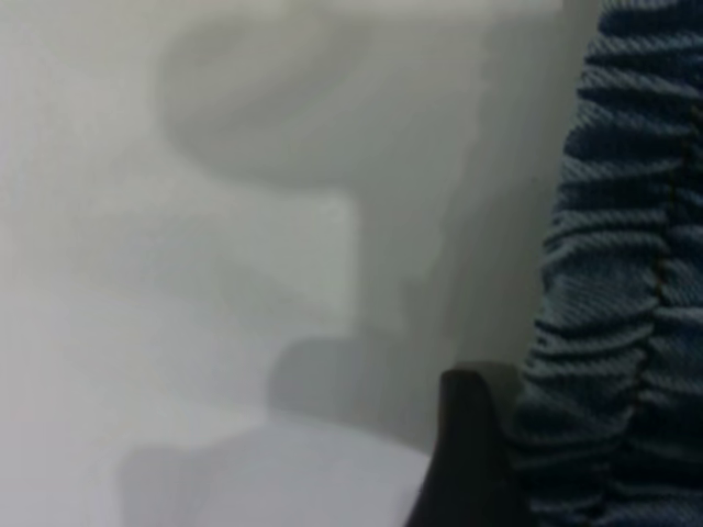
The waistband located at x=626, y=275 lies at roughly 0.103 m from the camera.
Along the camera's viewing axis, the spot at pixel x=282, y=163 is 0.112 m out.
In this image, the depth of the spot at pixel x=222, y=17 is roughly 0.107 m.
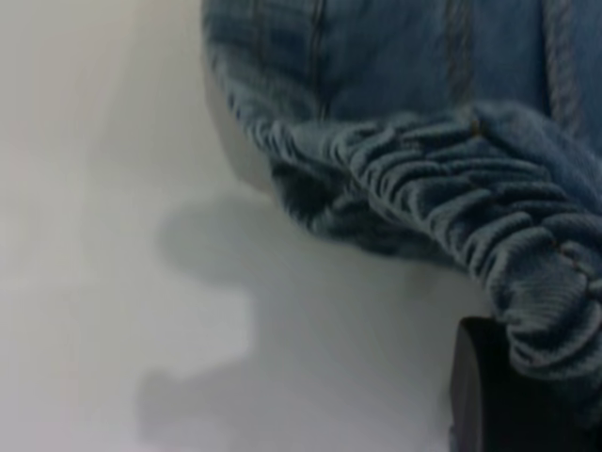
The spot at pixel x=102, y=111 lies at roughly 0.222 m from the camera.
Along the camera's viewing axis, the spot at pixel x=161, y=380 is 0.217 m out.
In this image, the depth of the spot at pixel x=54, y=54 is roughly 0.221 m.
